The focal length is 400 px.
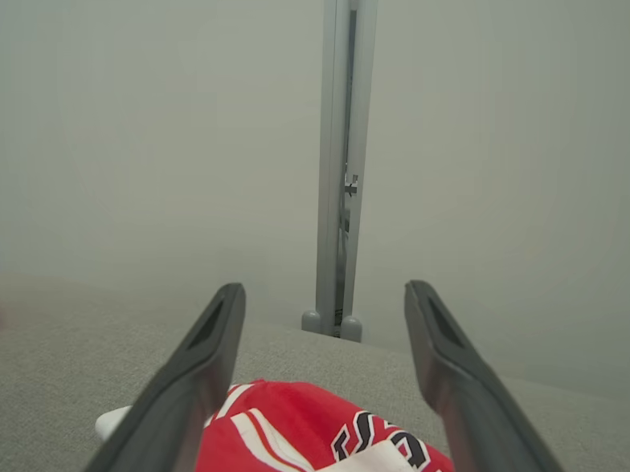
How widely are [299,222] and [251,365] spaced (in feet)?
1.16

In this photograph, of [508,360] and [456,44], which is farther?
[508,360]

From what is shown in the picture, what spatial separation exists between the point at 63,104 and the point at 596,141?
0.89m

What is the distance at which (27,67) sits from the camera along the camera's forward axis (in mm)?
769

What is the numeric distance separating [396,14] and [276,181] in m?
0.30

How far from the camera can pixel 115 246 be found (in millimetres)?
833

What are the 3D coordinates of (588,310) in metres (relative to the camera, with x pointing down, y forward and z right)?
(0.106, 0.548, 0.391)

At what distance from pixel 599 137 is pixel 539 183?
0.09 metres

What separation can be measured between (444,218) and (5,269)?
1.05m

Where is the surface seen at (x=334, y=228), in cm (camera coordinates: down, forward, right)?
(-1.2, 66.4, 3.3)

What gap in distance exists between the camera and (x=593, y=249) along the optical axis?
527 mm

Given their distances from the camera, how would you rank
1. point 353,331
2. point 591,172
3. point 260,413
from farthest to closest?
point 353,331, point 591,172, point 260,413

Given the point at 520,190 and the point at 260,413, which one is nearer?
the point at 260,413

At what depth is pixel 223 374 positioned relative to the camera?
0.08m

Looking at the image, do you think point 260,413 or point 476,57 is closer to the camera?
point 260,413

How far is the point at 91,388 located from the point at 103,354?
5.2cm

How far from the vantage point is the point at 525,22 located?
1.618 ft

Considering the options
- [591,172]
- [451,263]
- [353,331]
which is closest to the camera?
[591,172]

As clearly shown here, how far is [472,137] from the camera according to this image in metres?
0.55

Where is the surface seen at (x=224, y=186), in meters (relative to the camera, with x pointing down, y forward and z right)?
(-0.086, 0.704, -0.159)

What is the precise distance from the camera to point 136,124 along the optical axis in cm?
72.6

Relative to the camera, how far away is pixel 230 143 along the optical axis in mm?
677

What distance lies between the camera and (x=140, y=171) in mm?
754
